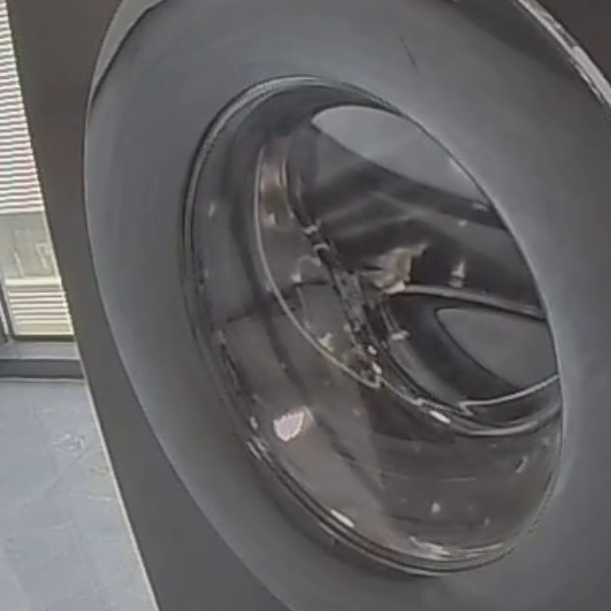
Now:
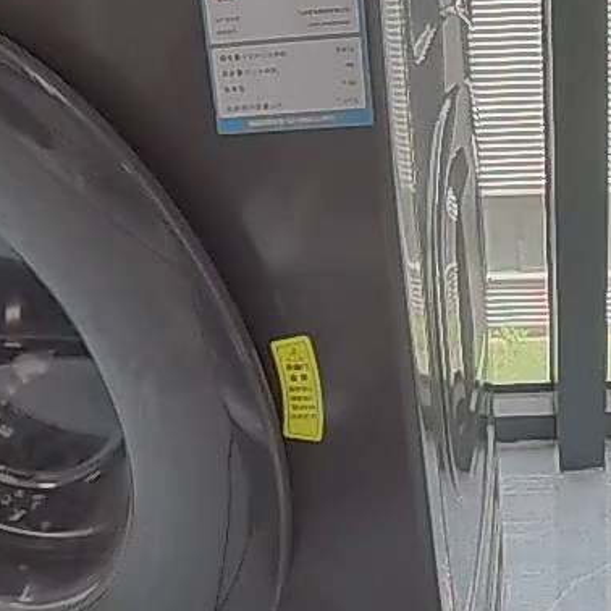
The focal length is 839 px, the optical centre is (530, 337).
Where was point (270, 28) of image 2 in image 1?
out of view
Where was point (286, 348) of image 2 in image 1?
out of view
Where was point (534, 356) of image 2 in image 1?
out of view
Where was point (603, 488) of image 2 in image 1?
out of view
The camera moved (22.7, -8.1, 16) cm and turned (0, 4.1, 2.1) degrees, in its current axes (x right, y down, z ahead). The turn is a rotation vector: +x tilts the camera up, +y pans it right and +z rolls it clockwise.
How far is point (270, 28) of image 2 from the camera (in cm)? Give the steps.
In image 1: out of view, so can't triangulate
Estimated depth ≈ 31.5 cm
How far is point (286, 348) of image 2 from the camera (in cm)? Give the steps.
In image 1: out of view, so can't triangulate
Estimated depth ≈ 37.6 cm
